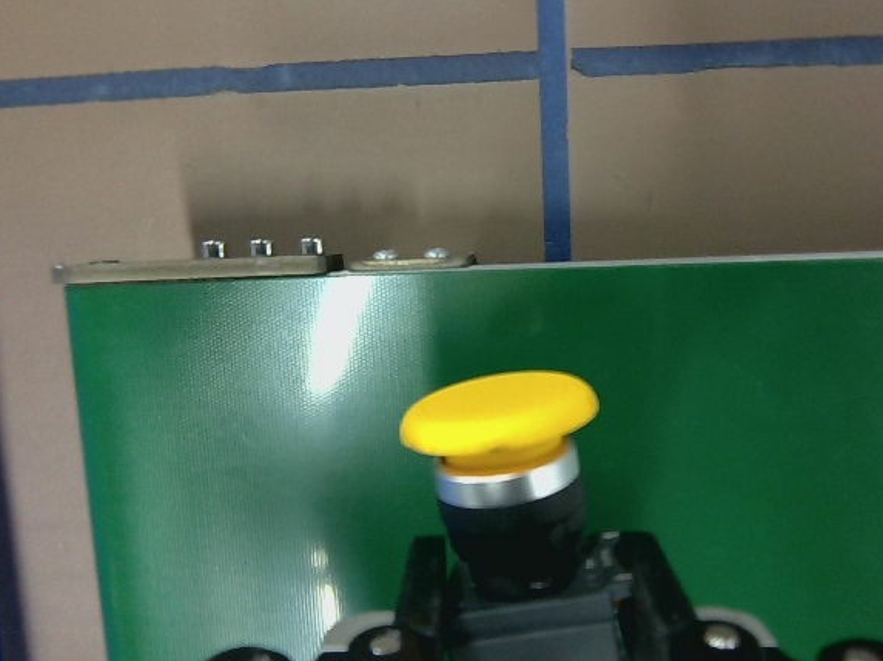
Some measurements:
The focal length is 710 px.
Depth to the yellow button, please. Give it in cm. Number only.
14.1

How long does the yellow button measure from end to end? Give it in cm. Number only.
4.2

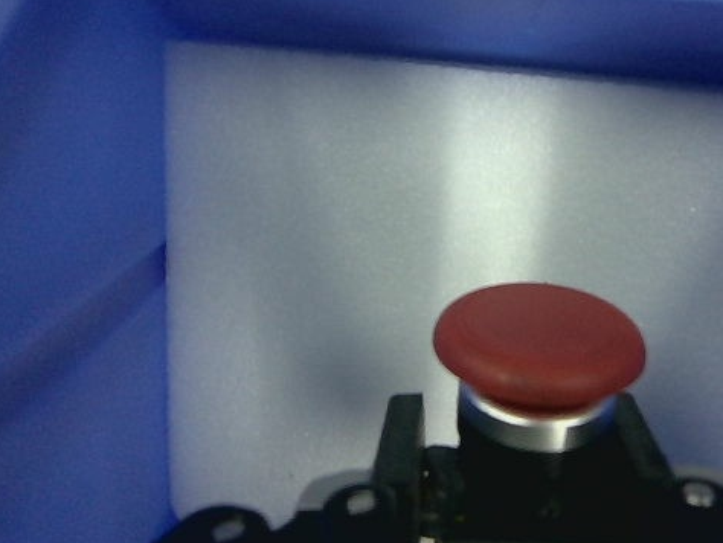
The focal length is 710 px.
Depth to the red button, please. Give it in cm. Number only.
13.5

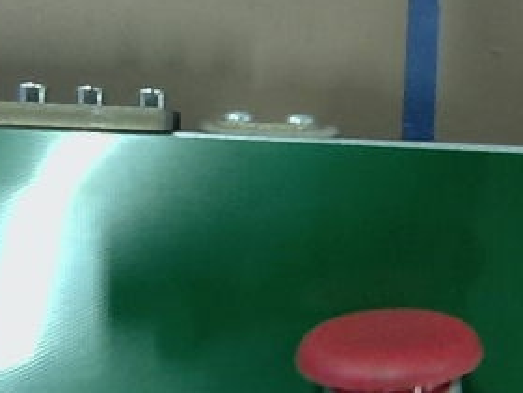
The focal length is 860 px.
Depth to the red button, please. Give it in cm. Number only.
19.7

